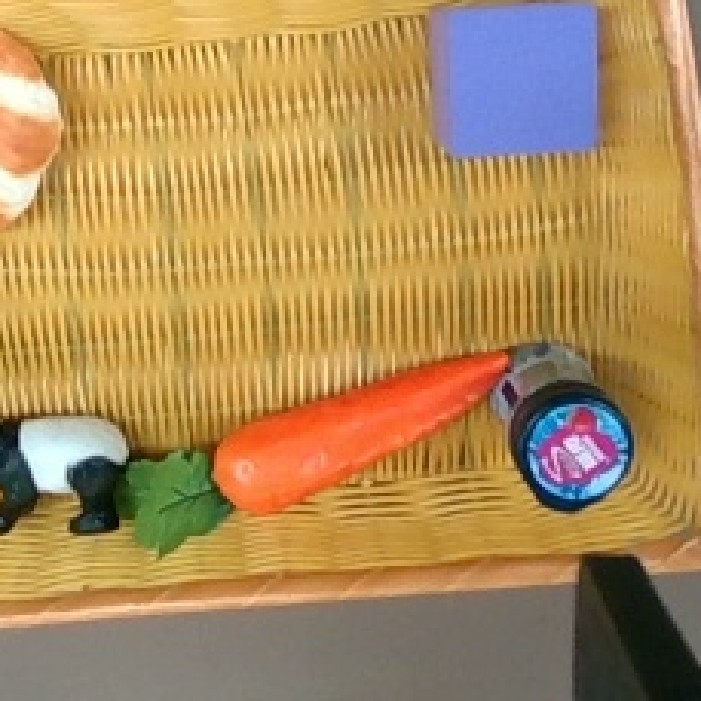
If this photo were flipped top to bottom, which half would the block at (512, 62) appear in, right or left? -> right
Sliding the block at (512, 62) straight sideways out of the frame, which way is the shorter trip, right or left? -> right
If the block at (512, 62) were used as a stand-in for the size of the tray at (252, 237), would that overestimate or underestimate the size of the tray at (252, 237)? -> underestimate
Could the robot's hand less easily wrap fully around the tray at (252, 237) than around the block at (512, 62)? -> yes
